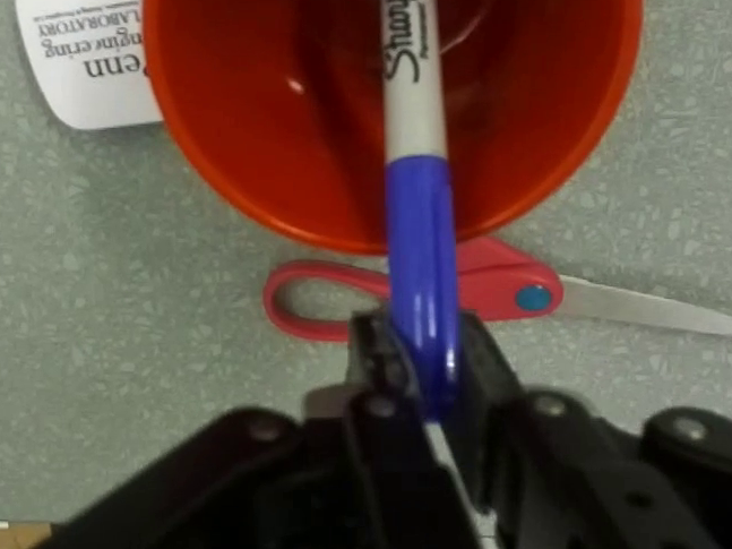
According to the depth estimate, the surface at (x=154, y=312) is 296 millimetres from the camera.
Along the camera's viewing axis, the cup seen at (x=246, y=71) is 193 millimetres out.
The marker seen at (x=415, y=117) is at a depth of 166 millimetres.
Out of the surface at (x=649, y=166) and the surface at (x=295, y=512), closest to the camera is the surface at (x=295, y=512).
